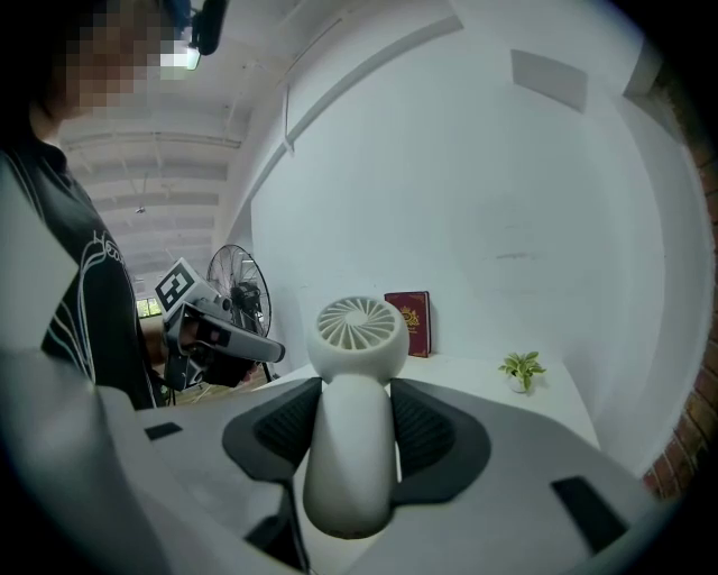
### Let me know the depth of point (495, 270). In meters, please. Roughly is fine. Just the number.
0.40

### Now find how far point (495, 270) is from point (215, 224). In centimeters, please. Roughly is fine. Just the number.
492

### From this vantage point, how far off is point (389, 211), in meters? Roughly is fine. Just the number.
0.59

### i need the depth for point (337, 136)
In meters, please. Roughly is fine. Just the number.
0.69

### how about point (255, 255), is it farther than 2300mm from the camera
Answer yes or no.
no

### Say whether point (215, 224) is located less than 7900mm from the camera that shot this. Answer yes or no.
yes

